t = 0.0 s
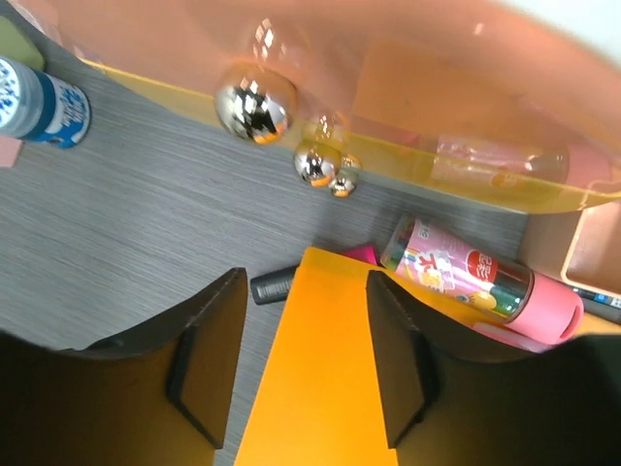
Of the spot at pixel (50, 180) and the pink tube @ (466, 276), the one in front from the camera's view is the pink tube @ (466, 276).
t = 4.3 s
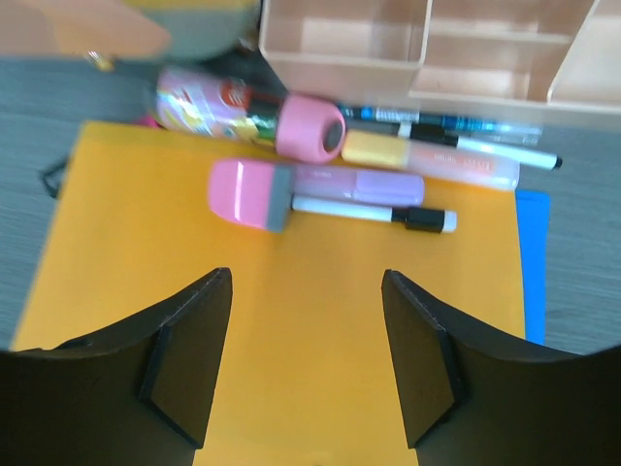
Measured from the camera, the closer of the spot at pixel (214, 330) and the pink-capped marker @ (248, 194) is the spot at pixel (214, 330).
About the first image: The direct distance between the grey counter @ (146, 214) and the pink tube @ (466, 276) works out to 28.4 centimetres.
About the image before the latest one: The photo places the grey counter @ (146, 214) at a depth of 35.8 centimetres.
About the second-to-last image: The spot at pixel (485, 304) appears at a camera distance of 25.3 centimetres.
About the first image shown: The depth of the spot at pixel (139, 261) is 36.1 centimetres.
